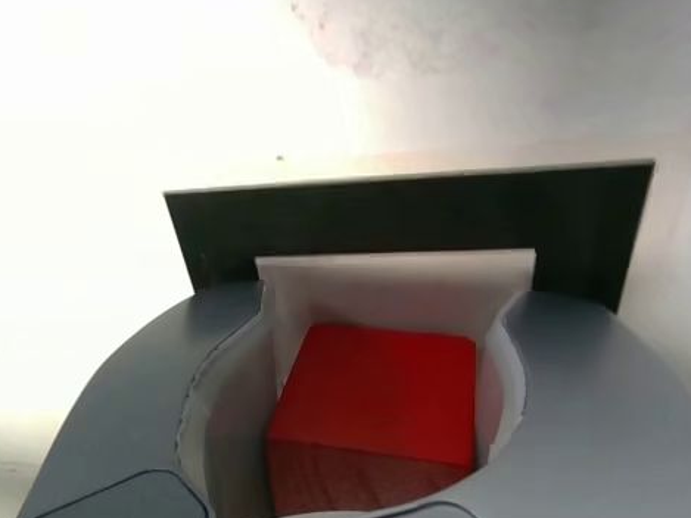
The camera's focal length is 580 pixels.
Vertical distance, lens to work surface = 11 centimetres
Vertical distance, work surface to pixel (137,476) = 7 centimetres
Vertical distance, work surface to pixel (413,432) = 4 centimetres
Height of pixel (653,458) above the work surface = 6 centimetres
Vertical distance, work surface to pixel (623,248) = 0 centimetres
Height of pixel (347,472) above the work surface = 4 centimetres
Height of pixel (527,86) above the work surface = 0 centimetres
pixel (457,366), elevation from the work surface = 2 centimetres
